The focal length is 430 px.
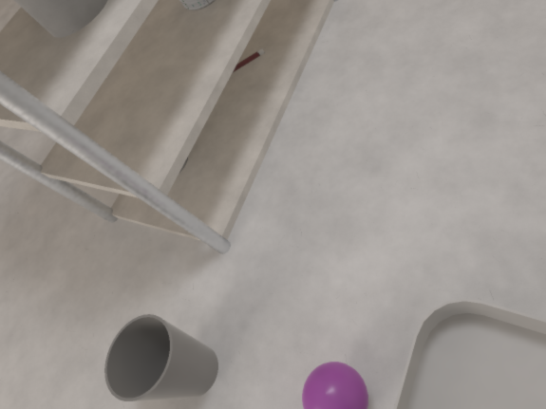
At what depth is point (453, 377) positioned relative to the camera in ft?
1.405

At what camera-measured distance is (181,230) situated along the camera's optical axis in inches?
25.95

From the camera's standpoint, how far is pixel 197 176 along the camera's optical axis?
2.286 ft

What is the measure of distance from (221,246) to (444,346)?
1.023 ft

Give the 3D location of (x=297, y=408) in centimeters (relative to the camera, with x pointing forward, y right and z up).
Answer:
(48.6, 2.8, -22.3)

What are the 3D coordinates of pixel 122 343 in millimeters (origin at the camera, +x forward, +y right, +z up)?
(502, -166, -153)

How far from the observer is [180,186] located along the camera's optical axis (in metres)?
0.703

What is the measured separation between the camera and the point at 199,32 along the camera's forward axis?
63.0 cm

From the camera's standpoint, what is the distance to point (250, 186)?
2.155 feet

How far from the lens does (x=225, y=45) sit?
588mm

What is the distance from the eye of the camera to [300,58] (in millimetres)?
723

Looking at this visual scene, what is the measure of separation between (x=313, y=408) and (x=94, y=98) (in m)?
0.536
